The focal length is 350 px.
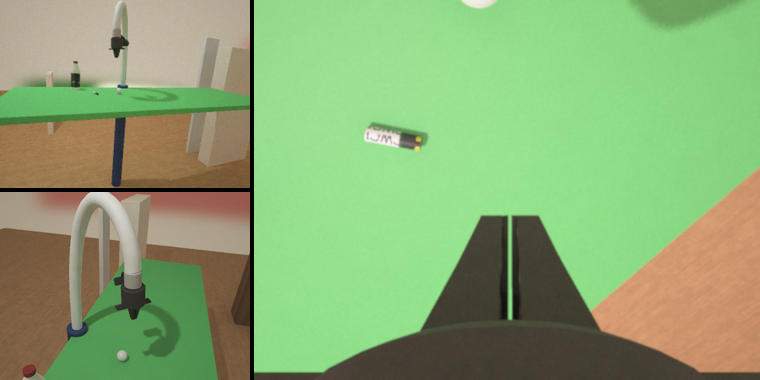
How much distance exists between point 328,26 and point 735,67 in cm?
35.4

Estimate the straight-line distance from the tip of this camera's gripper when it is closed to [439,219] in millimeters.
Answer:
300

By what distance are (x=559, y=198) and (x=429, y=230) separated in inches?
5.99

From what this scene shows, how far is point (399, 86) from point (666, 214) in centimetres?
32.2

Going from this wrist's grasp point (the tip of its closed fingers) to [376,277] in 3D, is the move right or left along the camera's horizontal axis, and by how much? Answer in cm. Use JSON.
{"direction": "left", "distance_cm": 16.2}

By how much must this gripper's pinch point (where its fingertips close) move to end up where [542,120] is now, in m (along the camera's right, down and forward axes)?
(0.034, -0.080, 0.231)

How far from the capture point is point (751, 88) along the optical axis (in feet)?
1.09

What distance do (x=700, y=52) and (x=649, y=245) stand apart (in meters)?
0.23

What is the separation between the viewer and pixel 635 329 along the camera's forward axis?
2.07 m

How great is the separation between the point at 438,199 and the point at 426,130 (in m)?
0.08

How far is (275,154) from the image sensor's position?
1.114ft

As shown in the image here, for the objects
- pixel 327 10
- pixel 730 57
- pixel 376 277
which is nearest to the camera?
pixel 327 10

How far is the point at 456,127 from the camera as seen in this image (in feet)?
1.10

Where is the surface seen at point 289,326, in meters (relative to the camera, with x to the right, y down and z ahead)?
(-0.294, 0.184, 0.477)

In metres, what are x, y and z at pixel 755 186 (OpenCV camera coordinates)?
(1.095, -0.015, 1.551)

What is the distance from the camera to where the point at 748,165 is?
0.38 meters

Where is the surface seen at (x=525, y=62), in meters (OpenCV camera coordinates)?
(0.016, -0.111, 0.308)

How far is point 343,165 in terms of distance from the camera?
1.150 ft

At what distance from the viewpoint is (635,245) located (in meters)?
0.43

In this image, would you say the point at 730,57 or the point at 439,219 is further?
the point at 439,219

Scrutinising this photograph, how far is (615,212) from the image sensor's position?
1.329 ft

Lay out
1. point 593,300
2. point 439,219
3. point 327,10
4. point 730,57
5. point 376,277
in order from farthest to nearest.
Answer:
point 593,300, point 376,277, point 439,219, point 730,57, point 327,10

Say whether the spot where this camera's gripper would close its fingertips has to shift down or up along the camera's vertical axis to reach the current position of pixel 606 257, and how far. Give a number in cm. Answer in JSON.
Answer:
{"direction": "down", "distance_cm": 7.1}

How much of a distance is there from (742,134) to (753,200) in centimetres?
151.5

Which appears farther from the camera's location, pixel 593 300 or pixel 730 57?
pixel 593 300

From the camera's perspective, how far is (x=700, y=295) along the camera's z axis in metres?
1.94

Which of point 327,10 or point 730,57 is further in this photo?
point 730,57
